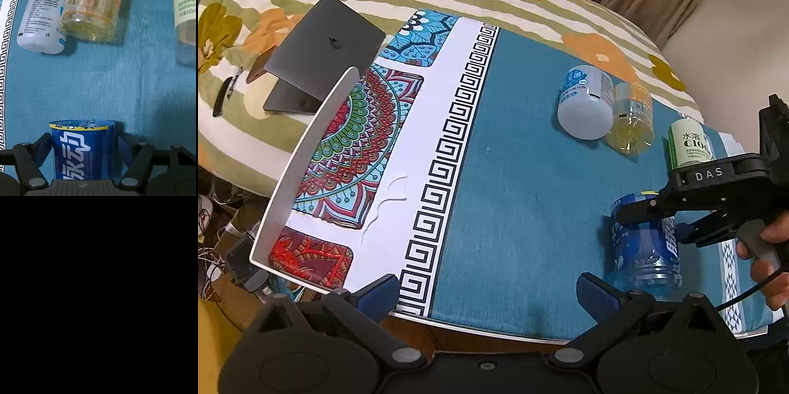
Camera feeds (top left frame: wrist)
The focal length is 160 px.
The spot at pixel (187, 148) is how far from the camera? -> 5.5 in.
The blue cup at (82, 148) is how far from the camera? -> 4.3 in.
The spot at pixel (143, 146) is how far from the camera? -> 3.6 in.
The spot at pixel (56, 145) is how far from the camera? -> 4.7 in.
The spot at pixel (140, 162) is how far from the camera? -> 2.9 in.
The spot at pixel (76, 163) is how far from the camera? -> 4.4 in.
